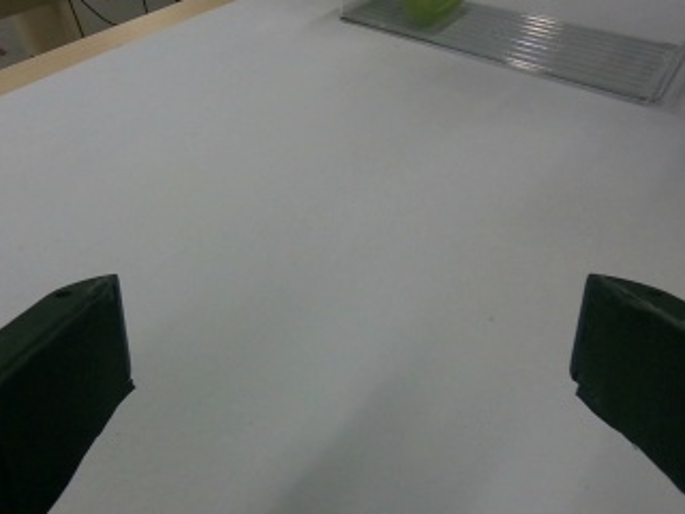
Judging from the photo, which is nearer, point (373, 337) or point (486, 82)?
point (373, 337)

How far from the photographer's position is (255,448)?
160mm

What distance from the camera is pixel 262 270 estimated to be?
21.4 centimetres

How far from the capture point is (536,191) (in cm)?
25.7

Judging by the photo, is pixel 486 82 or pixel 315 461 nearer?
pixel 315 461

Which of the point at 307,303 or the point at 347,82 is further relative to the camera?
the point at 347,82

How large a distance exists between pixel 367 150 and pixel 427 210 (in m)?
0.06

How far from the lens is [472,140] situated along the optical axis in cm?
28.9

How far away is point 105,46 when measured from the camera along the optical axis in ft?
1.34

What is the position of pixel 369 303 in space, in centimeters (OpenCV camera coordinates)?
(1.1, 2.0, 20.4)

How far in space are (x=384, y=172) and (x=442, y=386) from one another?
5.17 inches

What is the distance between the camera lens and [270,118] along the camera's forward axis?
30.2 centimetres

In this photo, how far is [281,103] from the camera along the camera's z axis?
0.31 metres

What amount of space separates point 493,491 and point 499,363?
0.05 meters

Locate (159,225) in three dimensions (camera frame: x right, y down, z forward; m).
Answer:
(-0.094, -0.016, 0.233)

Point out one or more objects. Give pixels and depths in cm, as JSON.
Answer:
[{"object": "tray", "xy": [546, 48], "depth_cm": 36.4}]

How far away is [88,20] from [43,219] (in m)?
1.72

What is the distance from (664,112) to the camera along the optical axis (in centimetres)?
31.1
